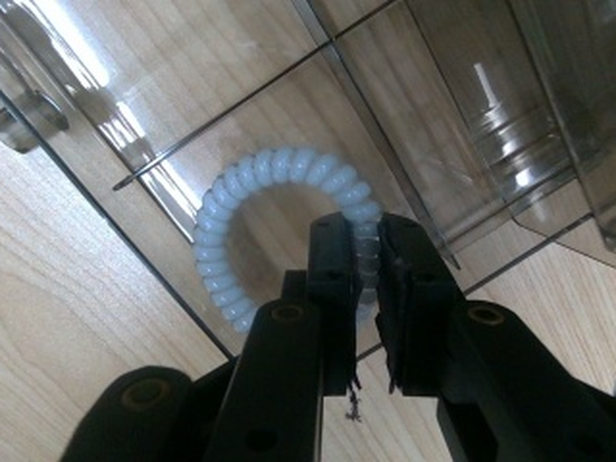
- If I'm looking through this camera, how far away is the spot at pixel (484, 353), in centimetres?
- 6 centimetres
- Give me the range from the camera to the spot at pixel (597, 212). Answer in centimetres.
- 10 centimetres
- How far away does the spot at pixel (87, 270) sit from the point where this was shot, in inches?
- 5 inches
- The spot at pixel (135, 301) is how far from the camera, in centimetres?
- 13 centimetres
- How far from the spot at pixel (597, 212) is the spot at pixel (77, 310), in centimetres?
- 15 centimetres
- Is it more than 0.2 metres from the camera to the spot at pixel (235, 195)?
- nope
